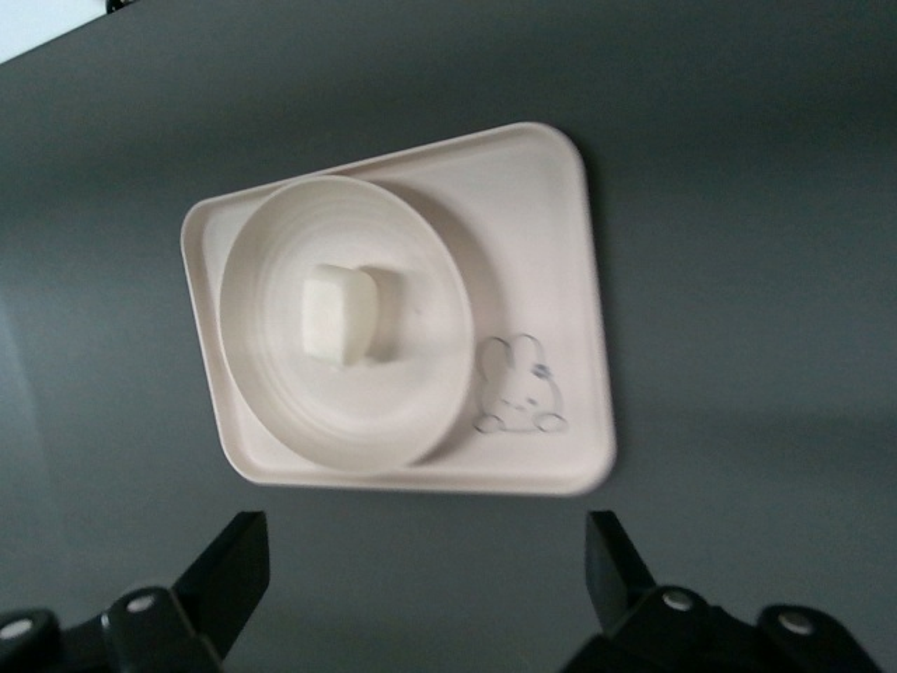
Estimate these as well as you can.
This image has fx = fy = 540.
nearer to lens (the tray / the plate): The tray.
the bun grip opening: 4.7 cm.
the bun depth from viewpoint: 31.8 cm.
the plate at pixel (268, 351) → the bun at pixel (345, 316) length: 11.2 cm.
